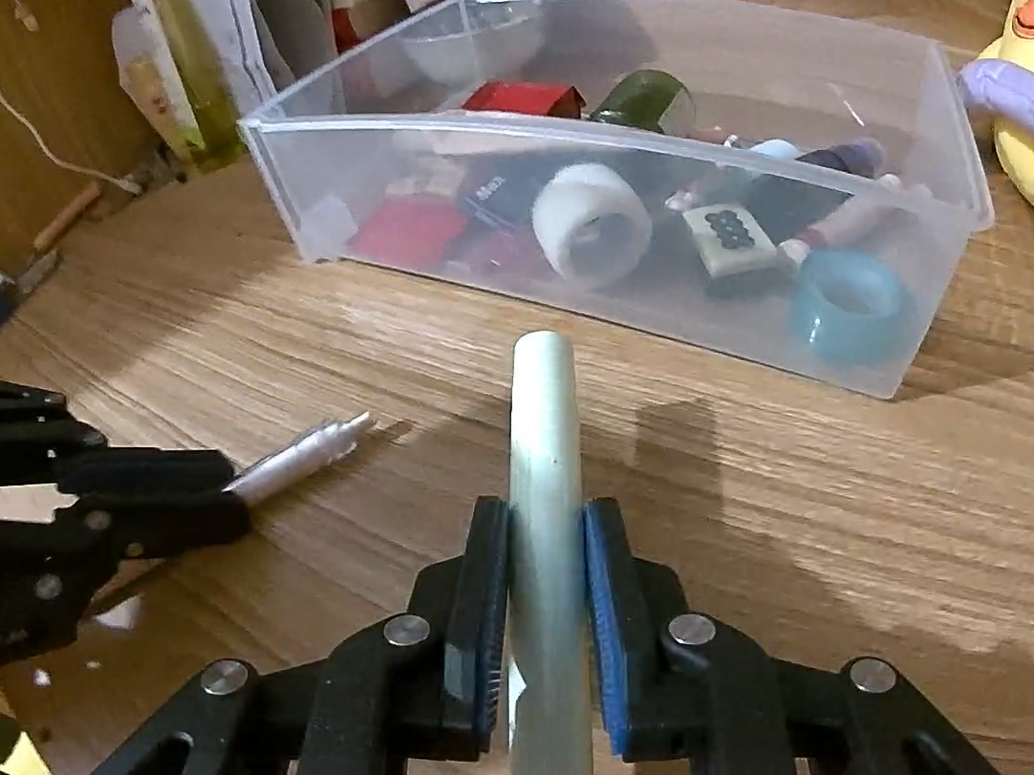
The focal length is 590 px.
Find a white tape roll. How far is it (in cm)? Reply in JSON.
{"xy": [592, 221], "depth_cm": 17.0}
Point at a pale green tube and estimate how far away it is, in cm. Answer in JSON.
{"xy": [546, 503], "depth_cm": 11.8}
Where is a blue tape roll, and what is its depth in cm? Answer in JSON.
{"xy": [846, 312], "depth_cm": 14.8}
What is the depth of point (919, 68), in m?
0.20
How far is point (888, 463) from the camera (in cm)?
14.9
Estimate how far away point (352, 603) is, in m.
0.15
